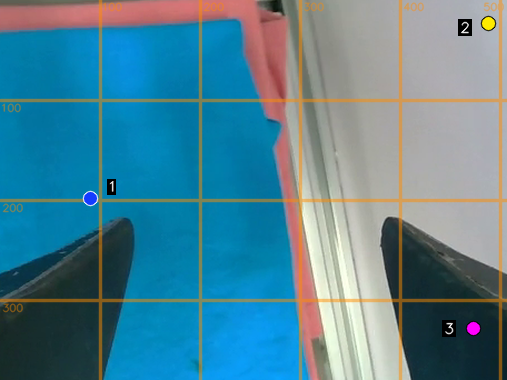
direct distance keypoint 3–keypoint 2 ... 0.145 m
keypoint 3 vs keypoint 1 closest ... keypoint 3
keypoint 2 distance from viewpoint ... 0.177 m
